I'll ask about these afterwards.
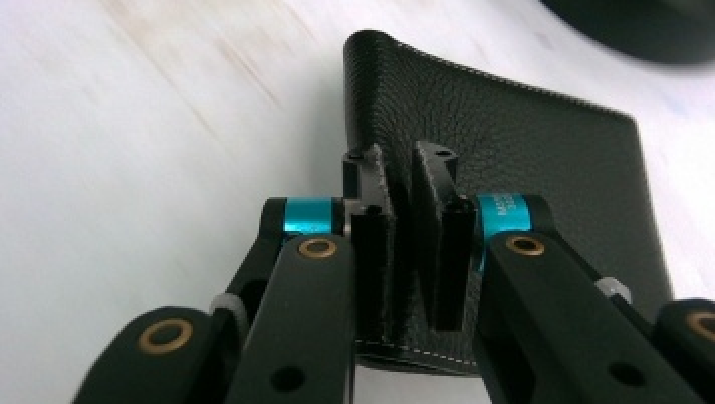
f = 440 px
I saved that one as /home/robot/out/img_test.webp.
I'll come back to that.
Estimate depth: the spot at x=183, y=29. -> 146 millimetres
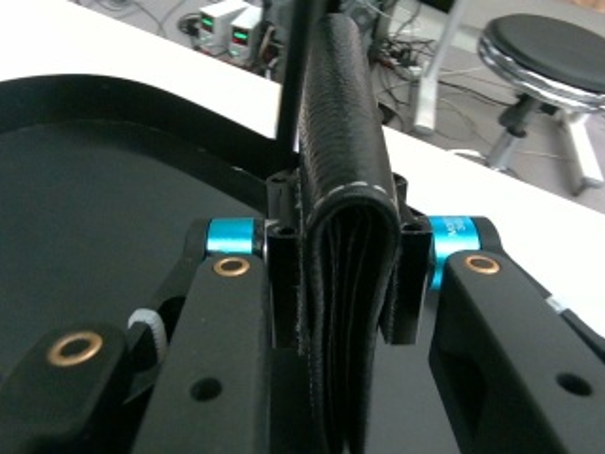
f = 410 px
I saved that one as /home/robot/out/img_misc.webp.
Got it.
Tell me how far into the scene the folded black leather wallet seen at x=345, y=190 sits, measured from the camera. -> 75 millimetres
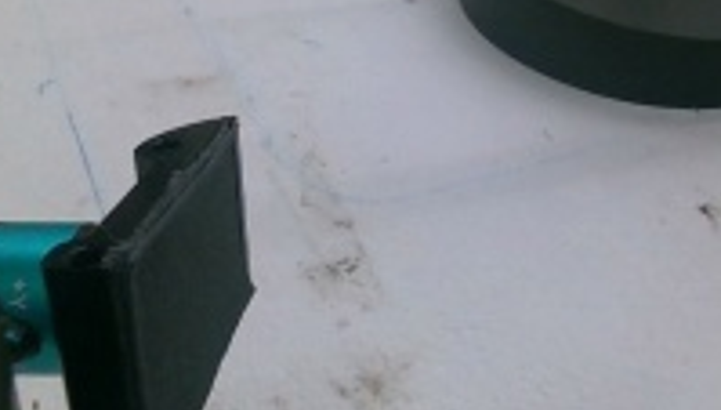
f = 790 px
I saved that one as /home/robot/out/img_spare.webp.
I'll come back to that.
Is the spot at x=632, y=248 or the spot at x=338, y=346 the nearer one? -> the spot at x=338, y=346
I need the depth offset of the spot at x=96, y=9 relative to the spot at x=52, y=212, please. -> 85 millimetres
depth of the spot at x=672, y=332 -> 206 millimetres
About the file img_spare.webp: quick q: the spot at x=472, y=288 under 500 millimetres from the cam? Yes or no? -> yes
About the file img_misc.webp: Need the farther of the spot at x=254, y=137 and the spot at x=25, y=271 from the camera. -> the spot at x=254, y=137
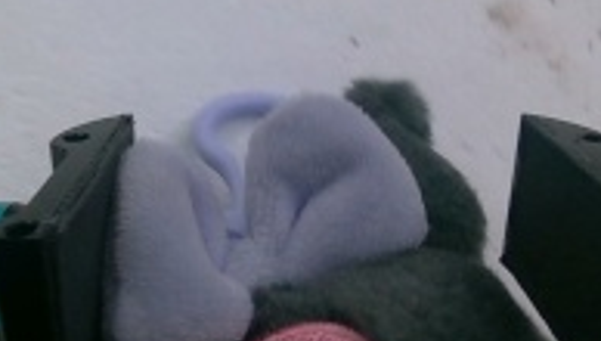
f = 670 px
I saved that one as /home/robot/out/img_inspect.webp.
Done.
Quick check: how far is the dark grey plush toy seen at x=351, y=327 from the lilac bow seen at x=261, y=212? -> 28 millimetres
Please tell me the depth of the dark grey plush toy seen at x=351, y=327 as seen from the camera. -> 96 millimetres
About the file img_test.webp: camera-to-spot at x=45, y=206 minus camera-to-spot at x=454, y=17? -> -56 millimetres
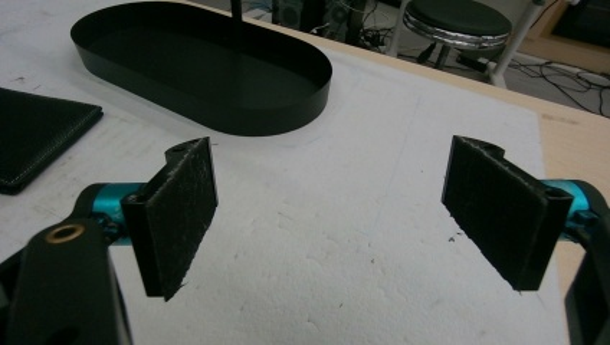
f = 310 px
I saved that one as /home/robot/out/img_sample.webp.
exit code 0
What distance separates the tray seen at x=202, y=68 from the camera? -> 353 millimetres
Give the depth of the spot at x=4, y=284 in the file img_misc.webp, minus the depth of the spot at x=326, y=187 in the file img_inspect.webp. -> 53 millimetres
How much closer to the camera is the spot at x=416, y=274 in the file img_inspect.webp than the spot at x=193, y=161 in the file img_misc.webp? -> 120 millimetres
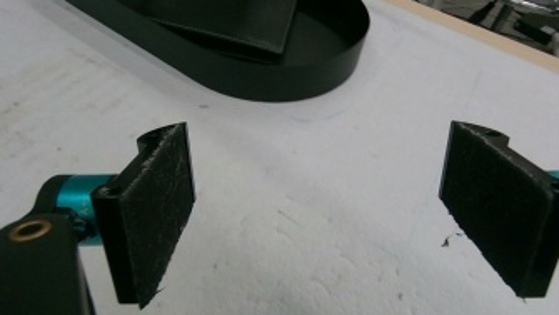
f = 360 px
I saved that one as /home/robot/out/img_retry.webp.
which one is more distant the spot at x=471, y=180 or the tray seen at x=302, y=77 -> the tray seen at x=302, y=77
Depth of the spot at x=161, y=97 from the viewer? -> 236 millimetres
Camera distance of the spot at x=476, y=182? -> 94 millimetres
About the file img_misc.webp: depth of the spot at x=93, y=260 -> 181 millimetres
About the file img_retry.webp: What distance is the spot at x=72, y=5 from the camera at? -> 295 millimetres
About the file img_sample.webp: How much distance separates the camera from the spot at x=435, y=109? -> 331 millimetres
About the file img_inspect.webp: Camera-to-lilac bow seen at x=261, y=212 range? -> 115 millimetres
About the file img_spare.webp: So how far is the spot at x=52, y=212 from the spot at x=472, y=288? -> 119 millimetres
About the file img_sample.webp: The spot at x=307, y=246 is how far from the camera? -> 205 millimetres
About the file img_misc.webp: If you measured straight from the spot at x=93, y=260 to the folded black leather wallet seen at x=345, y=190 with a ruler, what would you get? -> 148 millimetres
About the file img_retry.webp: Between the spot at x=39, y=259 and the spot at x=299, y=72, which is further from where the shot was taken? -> the spot at x=299, y=72
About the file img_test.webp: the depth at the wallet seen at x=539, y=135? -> 139 millimetres
